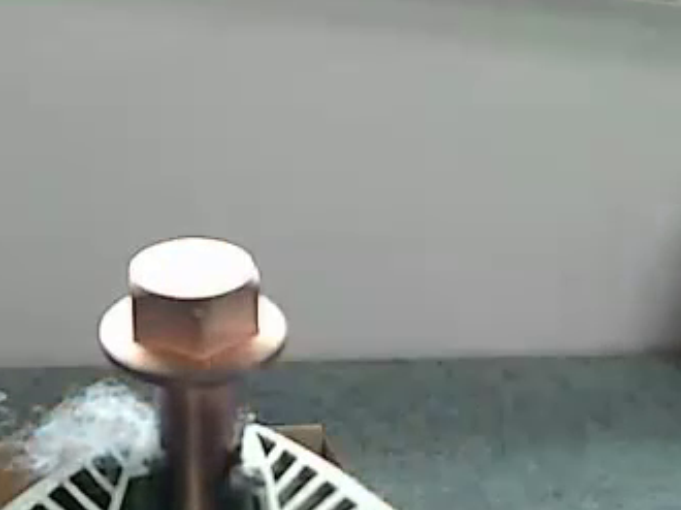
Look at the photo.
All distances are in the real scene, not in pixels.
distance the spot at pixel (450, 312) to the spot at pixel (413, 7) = 20.0 cm
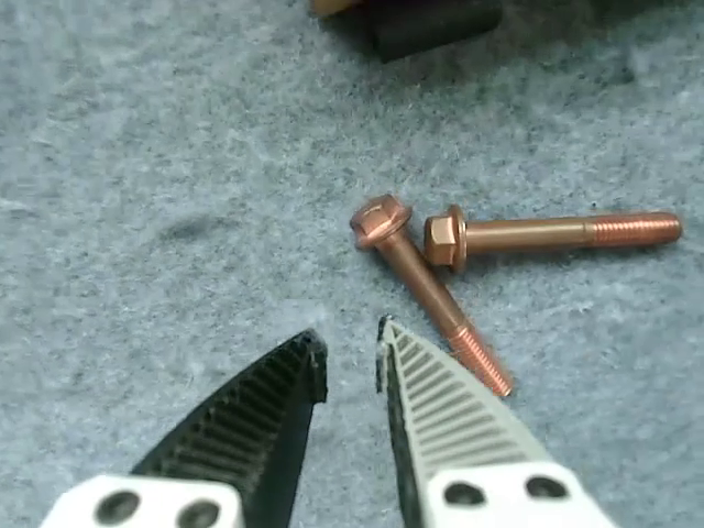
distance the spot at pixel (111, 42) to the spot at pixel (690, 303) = 19.9 cm
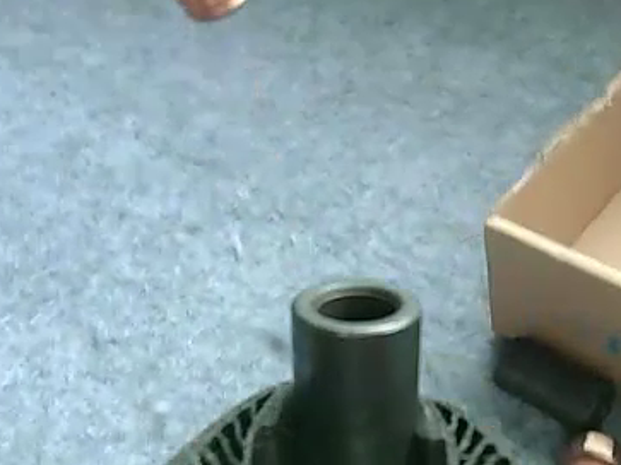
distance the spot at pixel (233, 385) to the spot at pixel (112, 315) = 6.7 cm
